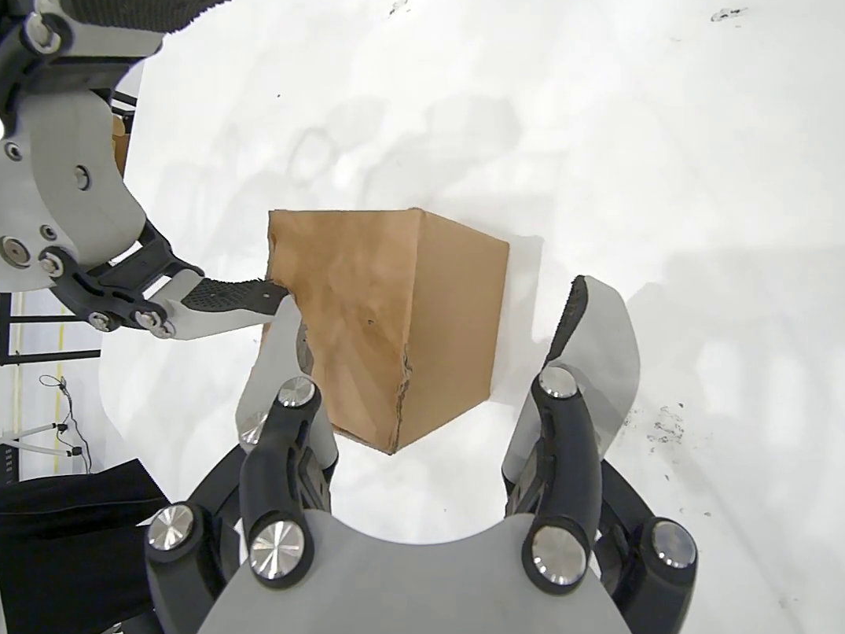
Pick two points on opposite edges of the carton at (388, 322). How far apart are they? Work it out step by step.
Actual size ≈ 7.9 cm
Edges: (388, 211), (388, 454)
Apparent size = 454 - 211 = 243 px
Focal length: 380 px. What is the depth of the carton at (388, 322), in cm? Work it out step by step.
Distance = focal length × actual size / apparent size = 380 × 7.9 / 243 = 12.4 cm
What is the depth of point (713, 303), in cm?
14.1
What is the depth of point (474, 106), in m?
0.197
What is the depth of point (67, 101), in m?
0.114
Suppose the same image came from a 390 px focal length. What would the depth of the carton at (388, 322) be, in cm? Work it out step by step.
Distance = focal length × actual size / apparent size = 390 × 7.9 / 243 = 12.7 cm
